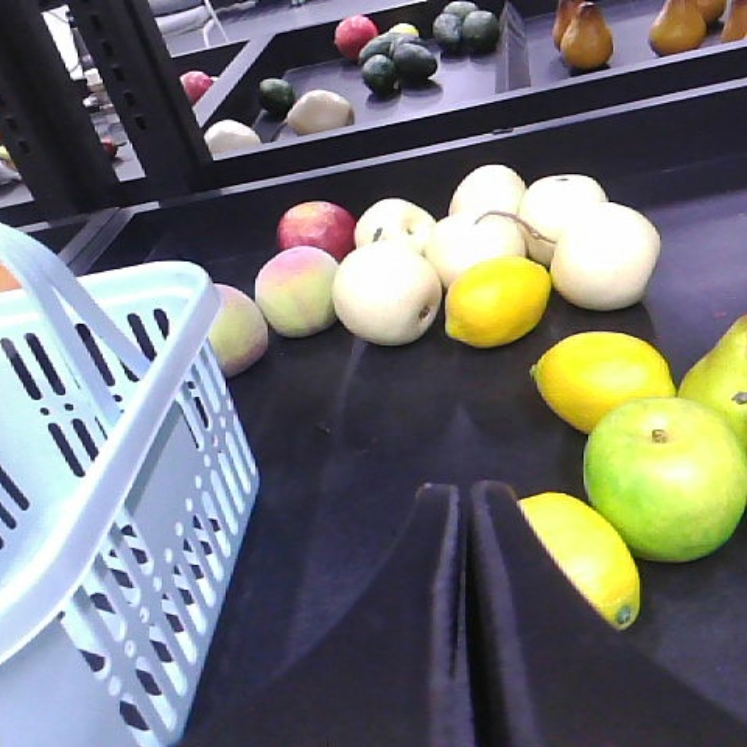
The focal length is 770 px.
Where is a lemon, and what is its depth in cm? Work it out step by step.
Pixel: (587, 559)
Opposite edges: (543, 493), (638, 612)
Apparent span = √((638 − 543)² + (612 − 493)²) = 152 px
Physical span ≈ 7.0 cm
Depth = focal length × physical span ÷ apparent span = 770 × 7.0 ÷ 152 = 35.5 cm
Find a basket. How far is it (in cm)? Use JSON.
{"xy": [136, 420], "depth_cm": 32.6}
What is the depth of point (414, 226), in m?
0.67
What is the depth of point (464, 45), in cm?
140.2
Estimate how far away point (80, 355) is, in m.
0.32
